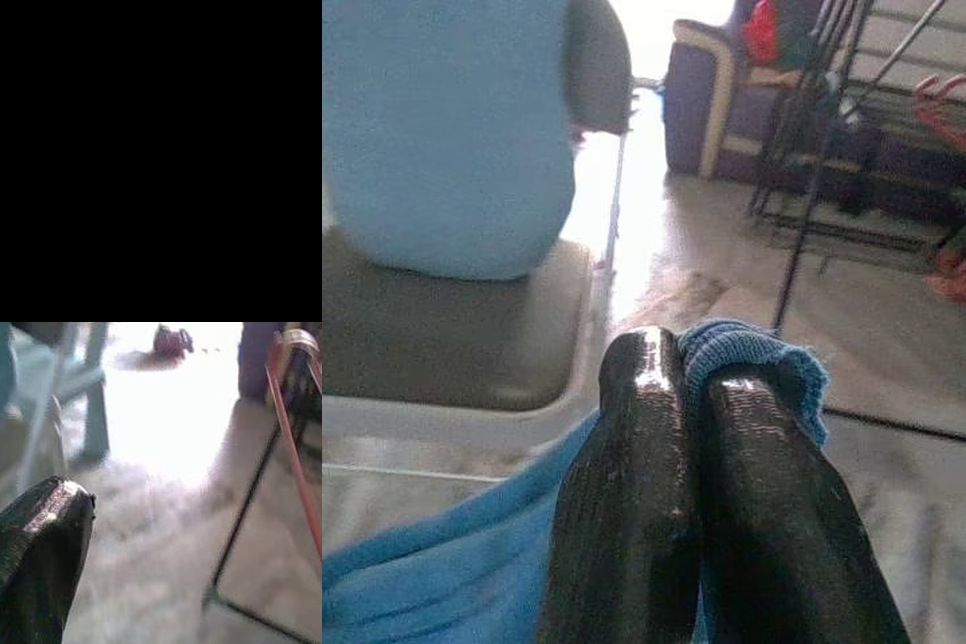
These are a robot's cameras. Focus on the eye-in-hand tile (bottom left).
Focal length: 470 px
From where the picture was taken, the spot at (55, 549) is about 81 millimetres away.
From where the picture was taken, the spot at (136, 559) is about 1099 millimetres away.
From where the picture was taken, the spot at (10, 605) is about 65 millimetres away.
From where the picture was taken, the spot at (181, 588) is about 1049 millimetres away.
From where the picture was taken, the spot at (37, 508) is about 83 millimetres away.
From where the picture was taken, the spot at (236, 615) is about 1010 millimetres away.
